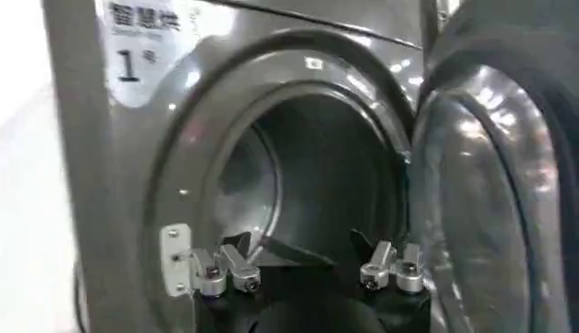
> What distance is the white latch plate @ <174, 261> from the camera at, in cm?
From the lens, the white latch plate @ <174, 261> is about 35.6 cm away.
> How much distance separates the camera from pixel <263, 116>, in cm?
Pixel <263, 116> appears at a camera distance of 44.9 cm.
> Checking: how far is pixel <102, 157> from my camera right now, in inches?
The estimated depth of pixel <102, 157> from the camera is 12.2 in.
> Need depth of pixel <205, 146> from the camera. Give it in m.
The estimated depth of pixel <205, 146> from the camera is 0.370 m.
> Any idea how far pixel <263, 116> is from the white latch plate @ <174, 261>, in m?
Going straight from pixel <263, 116> to the white latch plate @ <174, 261> covers 0.233 m.
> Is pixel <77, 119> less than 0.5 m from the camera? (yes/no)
yes
